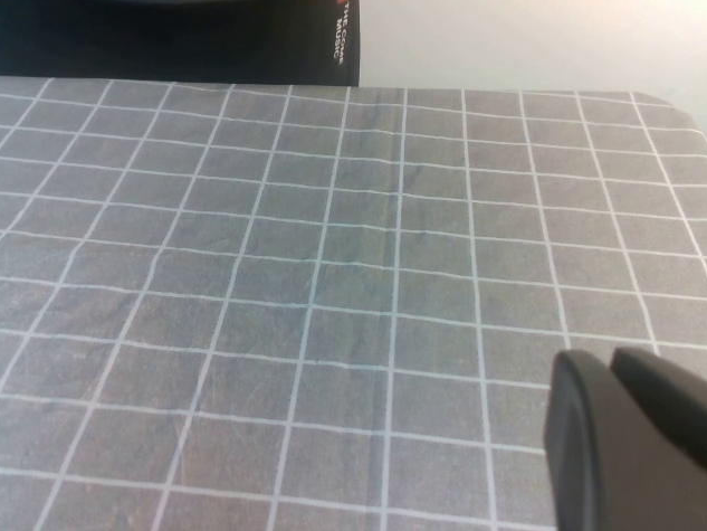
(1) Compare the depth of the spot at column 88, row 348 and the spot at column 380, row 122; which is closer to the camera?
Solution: The spot at column 88, row 348.
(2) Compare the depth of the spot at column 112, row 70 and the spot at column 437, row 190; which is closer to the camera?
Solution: The spot at column 437, row 190.
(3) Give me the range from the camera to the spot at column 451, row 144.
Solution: Around 64.1 cm.
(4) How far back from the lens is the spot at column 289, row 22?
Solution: Around 71.1 cm.
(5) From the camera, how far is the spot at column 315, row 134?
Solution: Around 64.2 cm.
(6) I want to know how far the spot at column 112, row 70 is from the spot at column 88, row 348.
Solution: Around 39.7 cm.
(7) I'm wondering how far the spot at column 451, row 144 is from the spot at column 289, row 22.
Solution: Around 22.1 cm.
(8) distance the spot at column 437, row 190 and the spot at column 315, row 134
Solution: Around 13.6 cm.
